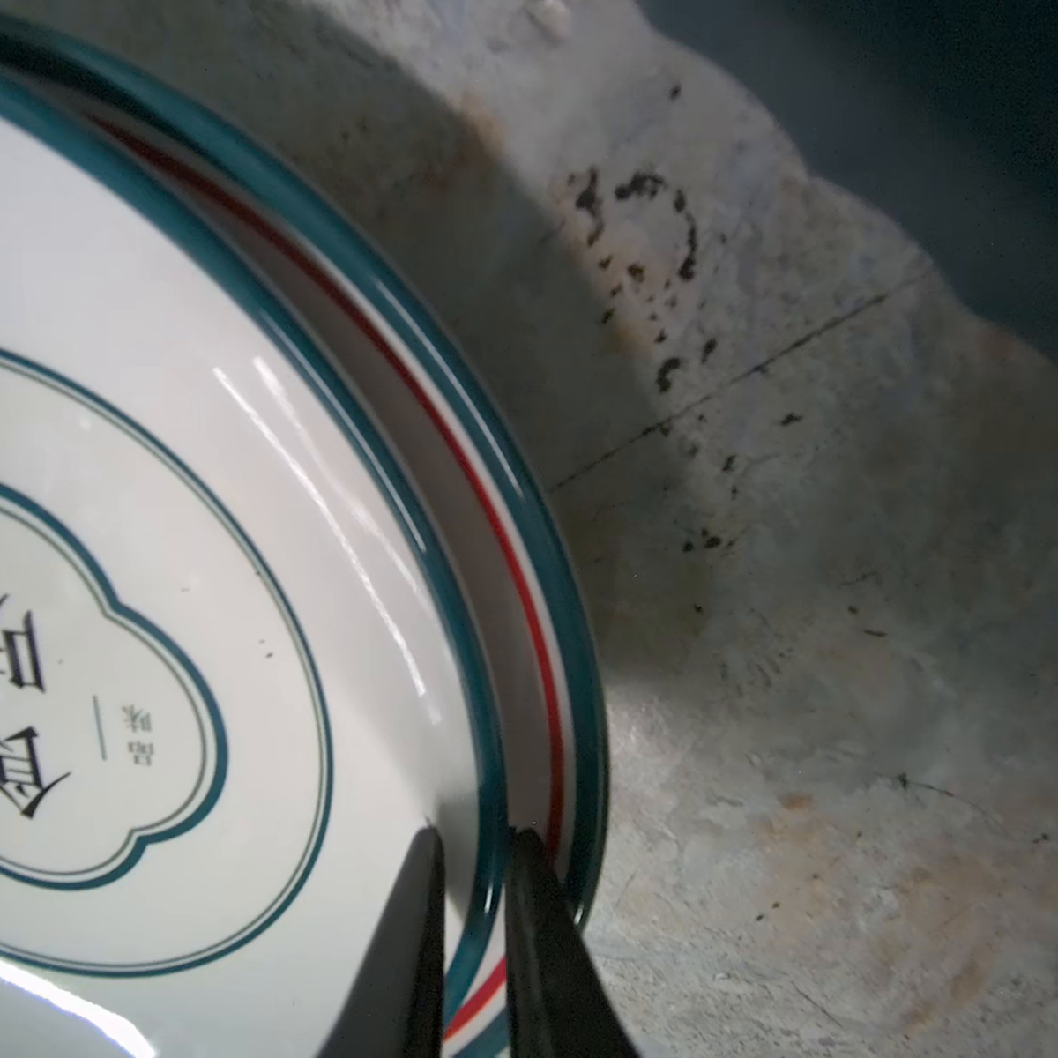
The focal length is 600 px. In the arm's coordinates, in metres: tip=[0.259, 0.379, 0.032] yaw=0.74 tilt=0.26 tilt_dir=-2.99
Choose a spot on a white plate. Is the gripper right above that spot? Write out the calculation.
White plate: at (14, 509)
Where the gripper would land: (489, 753)
Error right in the picture ≈ -0.079 m
Error up in the picture ≈ 0.047 m
Picture right, in the arm's axes = (cos(yaw), sin(yaw)) = (cos(0.74), sin(0.74)) = (0.738, 0.674)
Picture up, in the arm's axes = (-sin(yaw), cos(yaw)) = (-0.674, 0.738)
Move = error right × picture right + error up × picture up = -0.079 × (0.738, 0.674) + 0.047 × (-0.674, 0.738) = (-0.090, -0.019) m
Goal = tip + move = (0.259, 0.379) + (-0.090, -0.019) = (0.169, 0.360) m
Distance to move = √((-0.090)² + (-0.019)²) = 0.092 m
Lined up (within 0.02 m)? 0.092 ≥ 0.02, so no
